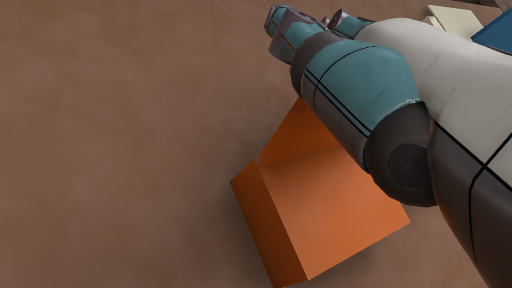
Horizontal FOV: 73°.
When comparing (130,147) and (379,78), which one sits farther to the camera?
(130,147)

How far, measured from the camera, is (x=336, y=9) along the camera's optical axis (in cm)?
56.6

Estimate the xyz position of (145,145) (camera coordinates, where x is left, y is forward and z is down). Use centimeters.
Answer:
(9.5, 29.5, 0.1)

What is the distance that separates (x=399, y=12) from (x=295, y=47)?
634 mm

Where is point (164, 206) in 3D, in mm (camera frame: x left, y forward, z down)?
(74, 278, 50)

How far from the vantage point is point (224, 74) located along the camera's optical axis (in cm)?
37.8

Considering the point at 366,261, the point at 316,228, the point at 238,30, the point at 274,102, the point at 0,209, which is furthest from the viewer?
the point at 238,30

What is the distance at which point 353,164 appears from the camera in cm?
33.2

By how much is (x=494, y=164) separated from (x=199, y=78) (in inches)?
12.47

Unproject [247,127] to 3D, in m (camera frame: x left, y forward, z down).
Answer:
(0.009, 0.358, -0.017)

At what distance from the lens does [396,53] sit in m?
0.109

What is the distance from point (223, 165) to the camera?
32.2 cm

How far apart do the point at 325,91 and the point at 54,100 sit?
0.803 feet

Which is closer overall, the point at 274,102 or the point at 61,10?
the point at 61,10

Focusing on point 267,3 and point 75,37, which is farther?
point 267,3

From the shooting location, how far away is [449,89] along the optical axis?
0.085 metres

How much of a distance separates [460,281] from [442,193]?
0.402 metres

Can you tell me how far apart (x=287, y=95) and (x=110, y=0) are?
21.4 cm

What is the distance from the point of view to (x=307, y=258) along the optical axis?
258 mm

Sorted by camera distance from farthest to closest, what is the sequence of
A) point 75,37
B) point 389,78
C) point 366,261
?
point 366,261 > point 75,37 > point 389,78

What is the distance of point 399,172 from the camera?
90 millimetres

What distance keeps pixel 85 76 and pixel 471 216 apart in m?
0.306

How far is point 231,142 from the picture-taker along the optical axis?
1.112ft
